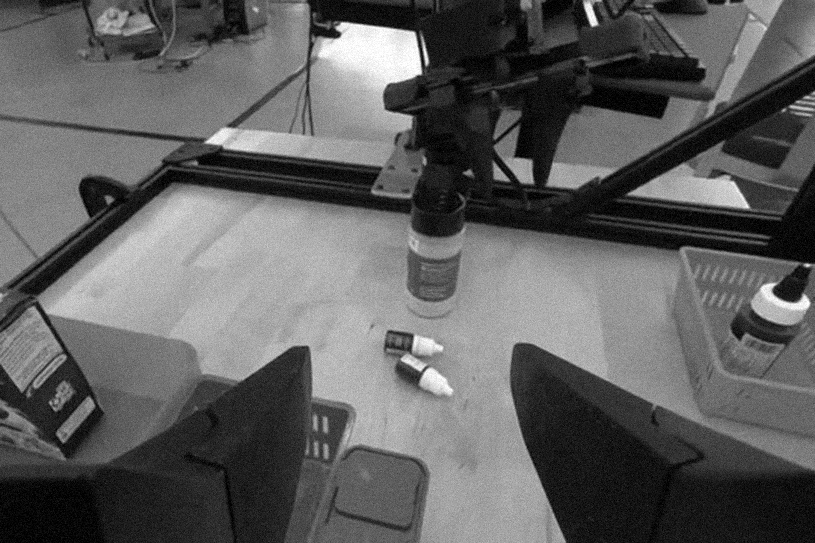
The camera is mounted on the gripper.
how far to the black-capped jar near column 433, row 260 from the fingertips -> 30.5 centimetres
